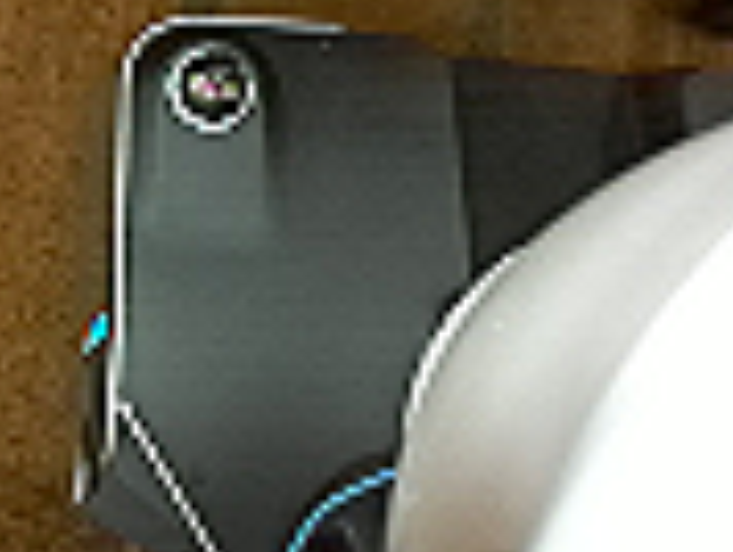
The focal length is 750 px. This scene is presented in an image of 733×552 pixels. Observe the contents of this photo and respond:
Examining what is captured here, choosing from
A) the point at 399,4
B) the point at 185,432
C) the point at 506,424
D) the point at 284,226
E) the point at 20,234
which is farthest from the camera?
the point at 399,4

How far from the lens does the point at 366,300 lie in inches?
18.03

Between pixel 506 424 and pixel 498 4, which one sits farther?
pixel 498 4

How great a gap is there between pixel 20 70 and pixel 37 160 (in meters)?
0.090

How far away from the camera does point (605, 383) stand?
123mm

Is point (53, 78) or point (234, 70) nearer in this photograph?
point (234, 70)

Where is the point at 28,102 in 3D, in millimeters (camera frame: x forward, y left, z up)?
(669, 322, 165)

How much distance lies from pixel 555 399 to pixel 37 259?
63.2 cm

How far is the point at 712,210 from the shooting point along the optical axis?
0.438ft

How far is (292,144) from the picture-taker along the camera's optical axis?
0.460 m

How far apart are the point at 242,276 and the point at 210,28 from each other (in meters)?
0.163

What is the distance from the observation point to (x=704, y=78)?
60.4 centimetres

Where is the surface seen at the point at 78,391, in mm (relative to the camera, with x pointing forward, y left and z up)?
(671, 268, -108)

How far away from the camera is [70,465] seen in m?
0.666

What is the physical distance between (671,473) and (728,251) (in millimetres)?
35

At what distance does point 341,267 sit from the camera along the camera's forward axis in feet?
1.497

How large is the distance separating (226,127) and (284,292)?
10.6 centimetres

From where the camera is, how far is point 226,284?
429mm

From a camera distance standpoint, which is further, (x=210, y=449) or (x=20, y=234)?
(x=20, y=234)

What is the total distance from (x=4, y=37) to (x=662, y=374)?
2.337ft

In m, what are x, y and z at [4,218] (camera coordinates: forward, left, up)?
(0.655, 0.337, 0.053)

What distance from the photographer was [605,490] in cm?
11.7

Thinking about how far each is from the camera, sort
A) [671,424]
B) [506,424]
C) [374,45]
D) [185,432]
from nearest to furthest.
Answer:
[671,424]
[506,424]
[185,432]
[374,45]
